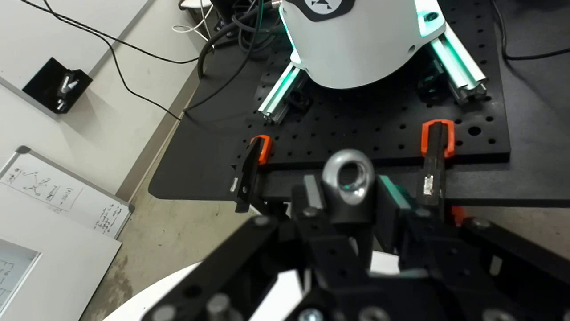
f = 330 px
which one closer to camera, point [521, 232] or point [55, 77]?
point [521, 232]
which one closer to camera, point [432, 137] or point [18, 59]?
point [432, 137]
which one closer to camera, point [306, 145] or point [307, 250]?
point [307, 250]
